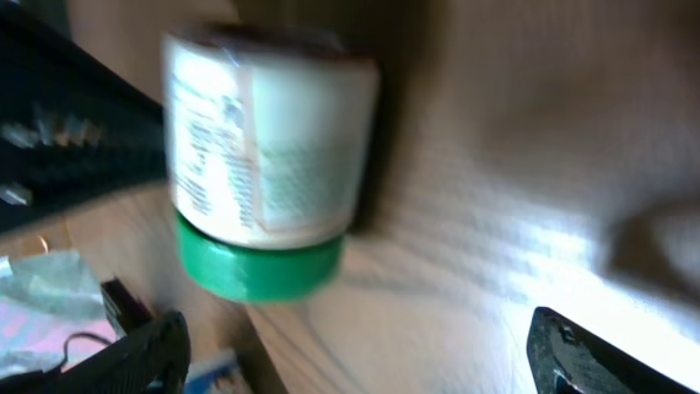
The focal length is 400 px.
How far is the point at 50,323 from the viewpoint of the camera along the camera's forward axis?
0.86 m

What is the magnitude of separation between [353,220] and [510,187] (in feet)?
0.24

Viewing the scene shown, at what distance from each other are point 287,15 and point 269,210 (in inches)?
4.02

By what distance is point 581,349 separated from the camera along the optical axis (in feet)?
0.24

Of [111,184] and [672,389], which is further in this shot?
[111,184]

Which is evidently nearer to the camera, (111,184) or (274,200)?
(274,200)

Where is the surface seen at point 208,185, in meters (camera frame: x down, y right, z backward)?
(-0.003, -0.042, -0.119)

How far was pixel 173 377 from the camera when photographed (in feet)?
0.29

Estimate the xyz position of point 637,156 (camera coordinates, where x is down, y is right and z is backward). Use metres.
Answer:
(-0.010, 0.069, -0.094)

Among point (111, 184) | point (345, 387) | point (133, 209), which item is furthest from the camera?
point (133, 209)

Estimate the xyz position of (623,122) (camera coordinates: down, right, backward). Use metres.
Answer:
(-0.018, 0.066, -0.095)

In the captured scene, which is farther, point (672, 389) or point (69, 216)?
point (69, 216)

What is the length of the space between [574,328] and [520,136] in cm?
5.6

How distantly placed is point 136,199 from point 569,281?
1.352 feet

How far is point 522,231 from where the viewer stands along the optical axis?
118 mm

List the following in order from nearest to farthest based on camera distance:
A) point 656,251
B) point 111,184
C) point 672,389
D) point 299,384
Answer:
point 672,389
point 656,251
point 111,184
point 299,384

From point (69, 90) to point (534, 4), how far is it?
0.444 ft

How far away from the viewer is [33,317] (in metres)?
0.83

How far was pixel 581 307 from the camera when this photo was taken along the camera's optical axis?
0.362 ft

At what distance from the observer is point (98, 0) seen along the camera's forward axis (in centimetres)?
36.8

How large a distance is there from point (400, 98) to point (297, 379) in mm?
180

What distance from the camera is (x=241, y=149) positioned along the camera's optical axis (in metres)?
0.11

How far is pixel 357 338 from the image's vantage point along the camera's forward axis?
7.35 inches
